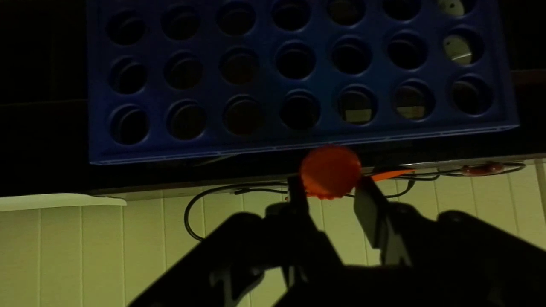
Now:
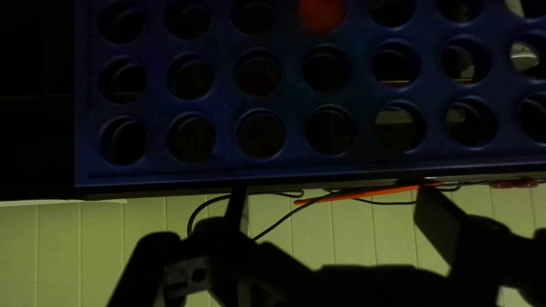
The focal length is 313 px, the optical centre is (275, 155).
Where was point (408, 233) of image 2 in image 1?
hidden
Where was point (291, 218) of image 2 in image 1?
hidden
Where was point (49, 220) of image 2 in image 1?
[51, 224]
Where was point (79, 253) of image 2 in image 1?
[81, 256]
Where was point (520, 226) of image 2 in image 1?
[500, 214]
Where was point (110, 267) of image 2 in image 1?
[111, 269]
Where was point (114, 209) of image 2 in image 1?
[114, 212]
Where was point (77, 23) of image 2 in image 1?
[89, 30]
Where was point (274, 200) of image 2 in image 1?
[267, 198]
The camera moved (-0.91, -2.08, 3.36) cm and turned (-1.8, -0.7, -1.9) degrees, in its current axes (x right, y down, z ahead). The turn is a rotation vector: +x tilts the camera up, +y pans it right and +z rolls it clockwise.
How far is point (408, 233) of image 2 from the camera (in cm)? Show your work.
Same point in image 1: hidden, so can't triangulate
Estimated depth: about 62.2 cm
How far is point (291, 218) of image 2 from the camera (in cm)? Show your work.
Same point in image 1: hidden, so can't triangulate
Estimated depth: about 62.2 cm
